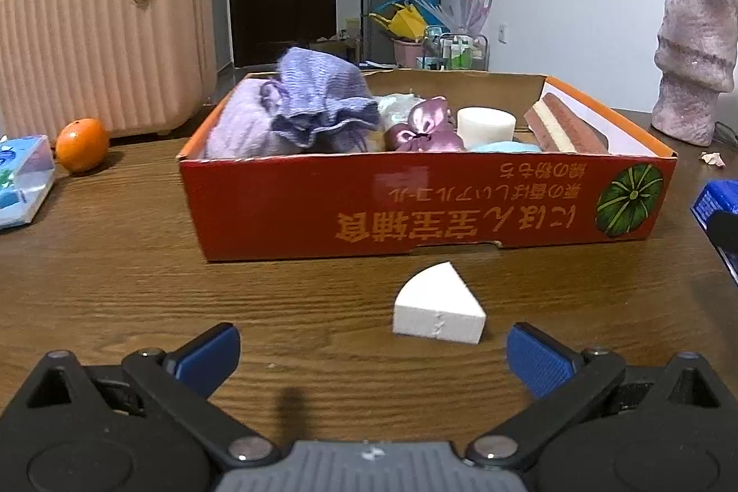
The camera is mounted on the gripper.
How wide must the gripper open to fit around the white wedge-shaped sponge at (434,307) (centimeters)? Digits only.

4.0

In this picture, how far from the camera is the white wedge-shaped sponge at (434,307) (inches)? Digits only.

7.6

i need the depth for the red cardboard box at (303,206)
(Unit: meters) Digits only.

0.232

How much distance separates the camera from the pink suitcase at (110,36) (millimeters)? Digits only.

362

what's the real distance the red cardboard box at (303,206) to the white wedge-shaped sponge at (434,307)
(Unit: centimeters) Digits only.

9.2

